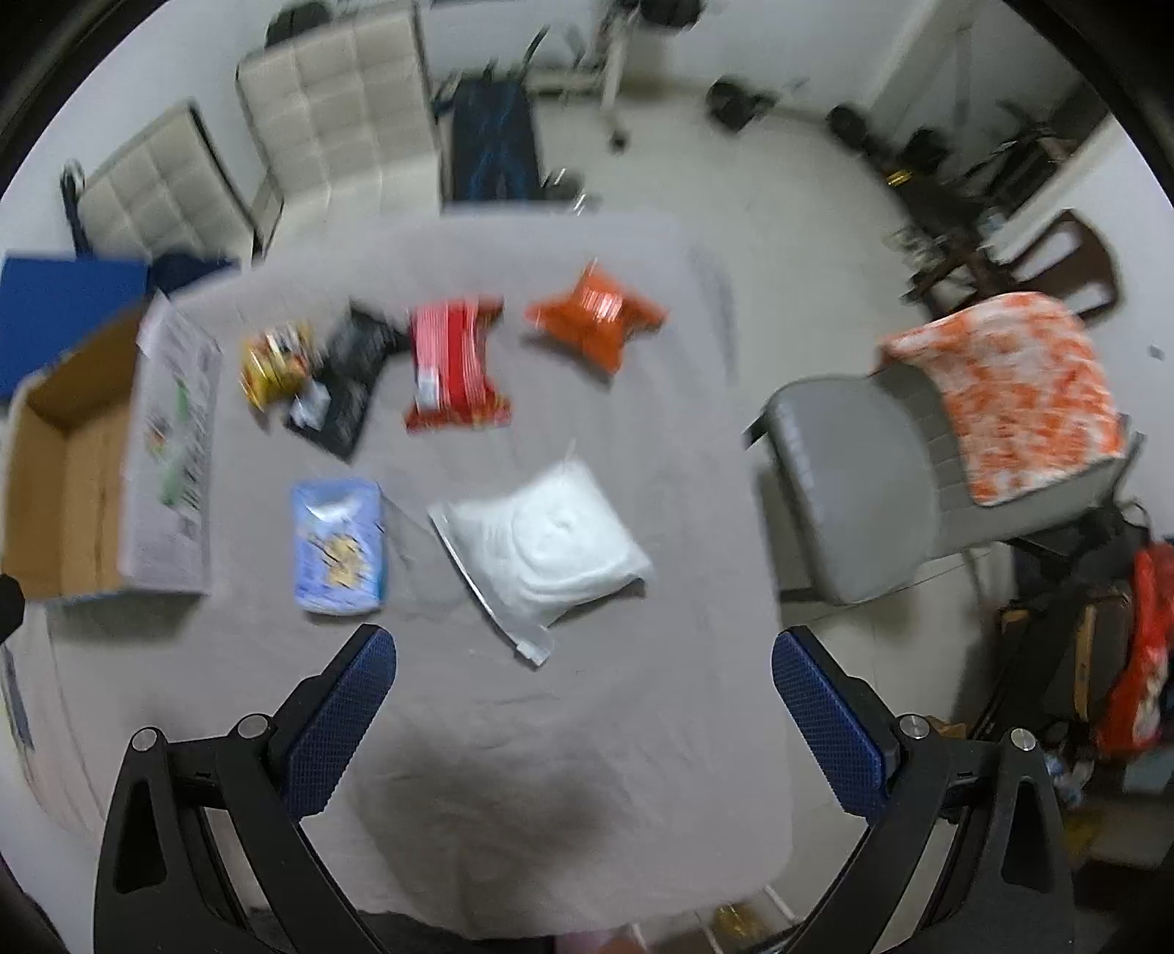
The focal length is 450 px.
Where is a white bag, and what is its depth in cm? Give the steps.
Position in the image: (547, 547)
Edge pixels: (467, 577), (616, 513)
Span in pixels = sqrt((616 - 467)**2 + (577 - 513)**2) = 162 px
Physical span ~ 11.7 cm
Distance = focal length * physical span / span in pixels = 450 * 11.7 / 162 = 32.5 cm
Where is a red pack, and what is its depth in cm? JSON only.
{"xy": [452, 368], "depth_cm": 34.9}
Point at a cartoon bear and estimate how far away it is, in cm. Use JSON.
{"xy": [338, 547], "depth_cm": 31.2}
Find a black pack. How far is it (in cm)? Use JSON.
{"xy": [345, 382], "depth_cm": 34.7}
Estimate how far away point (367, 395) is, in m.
0.355
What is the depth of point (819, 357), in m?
1.273
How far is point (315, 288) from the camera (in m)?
0.362
